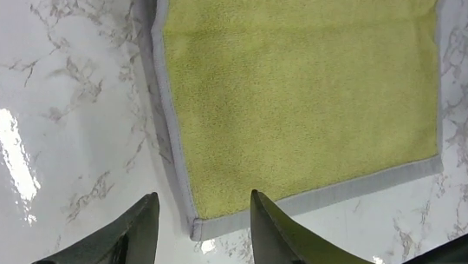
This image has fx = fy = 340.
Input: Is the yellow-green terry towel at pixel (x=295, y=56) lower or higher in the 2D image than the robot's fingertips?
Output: The yellow-green terry towel at pixel (x=295, y=56) is higher in the 2D image.
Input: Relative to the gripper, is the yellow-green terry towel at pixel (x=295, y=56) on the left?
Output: no
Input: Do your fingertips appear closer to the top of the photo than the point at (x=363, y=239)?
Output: Yes.
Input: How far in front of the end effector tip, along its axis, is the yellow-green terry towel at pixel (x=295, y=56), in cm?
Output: 13.9 cm along the approach axis.
